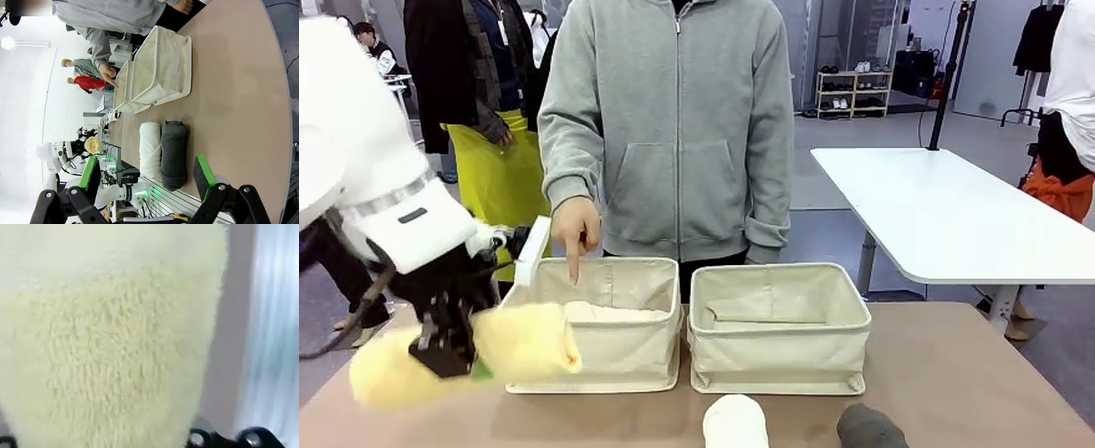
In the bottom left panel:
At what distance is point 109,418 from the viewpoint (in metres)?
0.096

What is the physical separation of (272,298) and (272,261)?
53mm

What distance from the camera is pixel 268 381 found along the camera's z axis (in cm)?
53.9

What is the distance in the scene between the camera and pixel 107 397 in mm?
93

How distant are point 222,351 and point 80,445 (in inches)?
11.66

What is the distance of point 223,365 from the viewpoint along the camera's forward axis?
1.256 feet

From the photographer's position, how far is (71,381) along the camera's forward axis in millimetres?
90

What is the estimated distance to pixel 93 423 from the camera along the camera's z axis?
96mm

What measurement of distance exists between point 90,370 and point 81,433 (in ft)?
0.067

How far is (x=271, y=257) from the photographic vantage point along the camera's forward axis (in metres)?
0.487

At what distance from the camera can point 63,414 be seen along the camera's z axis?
3.73 inches

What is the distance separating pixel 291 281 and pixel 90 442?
46.7 centimetres

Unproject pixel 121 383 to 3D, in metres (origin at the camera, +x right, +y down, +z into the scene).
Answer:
(-0.007, 0.012, 0.092)

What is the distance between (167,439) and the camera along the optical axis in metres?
0.106

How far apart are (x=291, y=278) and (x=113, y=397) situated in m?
0.464

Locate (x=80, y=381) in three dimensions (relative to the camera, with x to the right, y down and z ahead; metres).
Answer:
(-0.017, 0.012, 0.090)

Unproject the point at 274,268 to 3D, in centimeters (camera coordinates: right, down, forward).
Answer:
(18.0, -9.2, 49.1)
